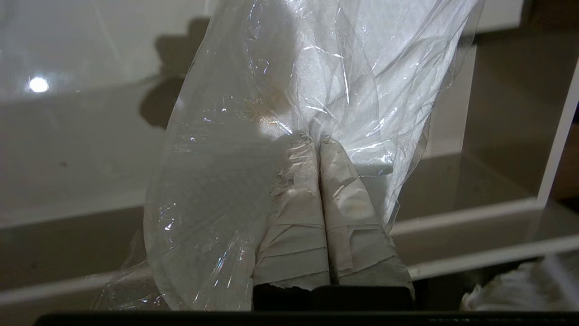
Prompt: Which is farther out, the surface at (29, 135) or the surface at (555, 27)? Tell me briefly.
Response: The surface at (29, 135) is deeper.

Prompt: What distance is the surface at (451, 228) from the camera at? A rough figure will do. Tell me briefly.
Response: It's roughly 35 centimetres from the lens.

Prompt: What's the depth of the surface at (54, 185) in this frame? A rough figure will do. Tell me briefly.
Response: Roughly 43 centimetres.

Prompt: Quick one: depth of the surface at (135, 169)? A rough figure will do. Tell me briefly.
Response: The depth is 43 centimetres.

